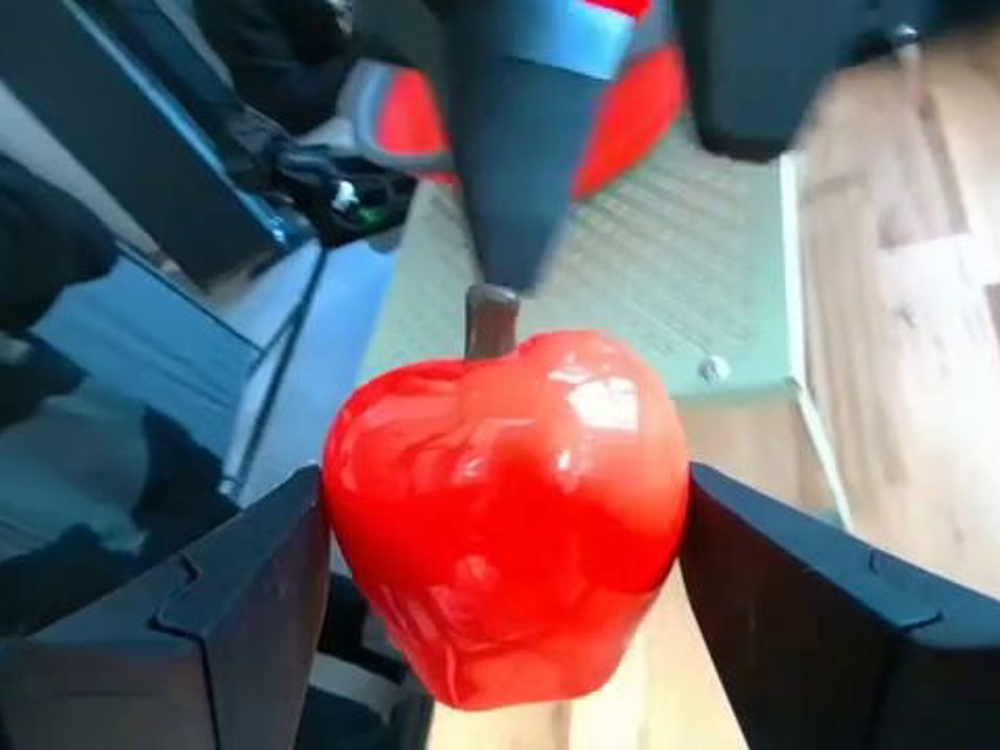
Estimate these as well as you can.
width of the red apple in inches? roughly 1.9 inches
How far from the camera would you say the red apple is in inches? roughly 3.3 inches
